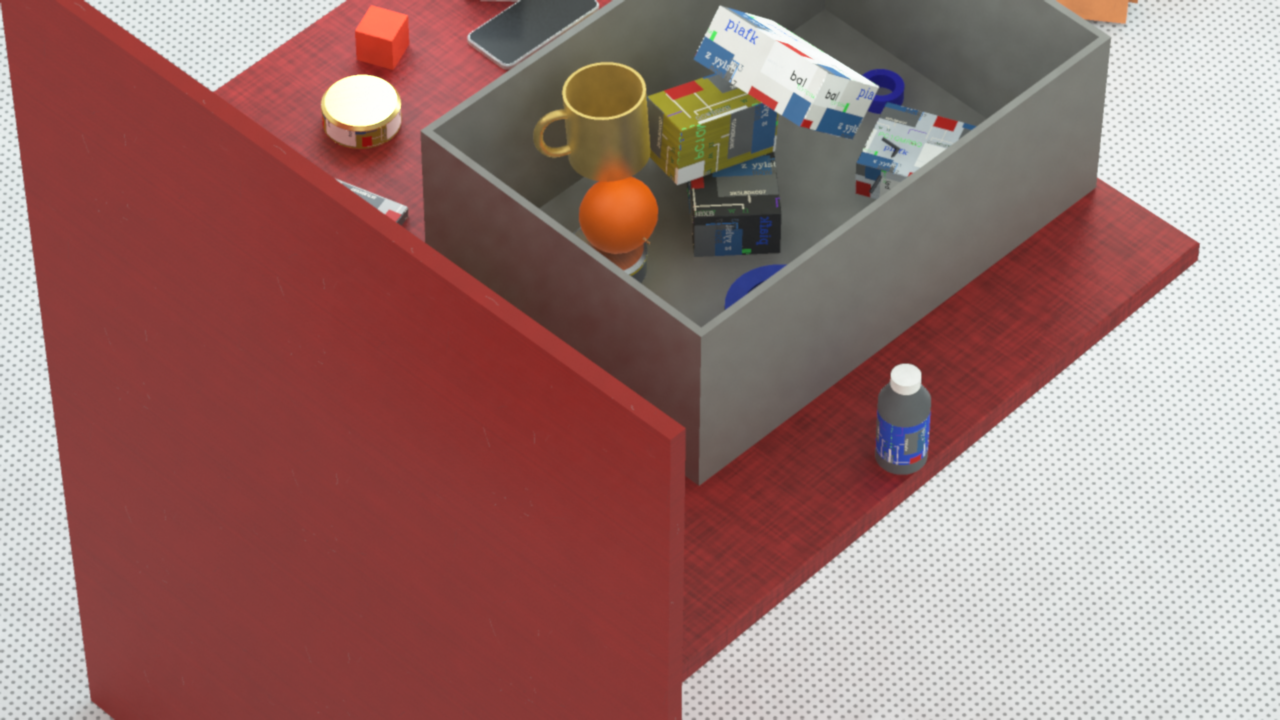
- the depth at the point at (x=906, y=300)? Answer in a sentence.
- From the viewpoint of this photo, the point at (x=906, y=300) is 501 cm away.
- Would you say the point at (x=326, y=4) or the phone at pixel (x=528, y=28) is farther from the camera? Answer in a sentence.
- Comparing the point at (x=326, y=4) with the phone at pixel (x=528, y=28), the object at greater depth is the point at (x=326, y=4).
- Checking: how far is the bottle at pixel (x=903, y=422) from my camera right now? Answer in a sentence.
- From the viewpoint of this photo, the bottle at pixel (x=903, y=422) is 485 cm away.
